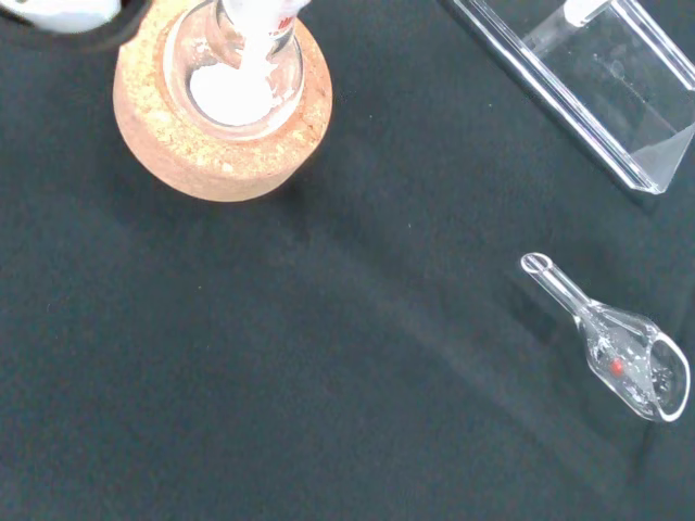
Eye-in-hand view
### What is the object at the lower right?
A clear glass weighing funnel or scoop

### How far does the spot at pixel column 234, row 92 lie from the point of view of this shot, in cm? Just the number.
23.3

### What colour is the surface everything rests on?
It is a very dark grey, close to black.

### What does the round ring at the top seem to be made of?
Cork

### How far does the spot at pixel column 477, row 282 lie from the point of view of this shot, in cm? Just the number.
30.5

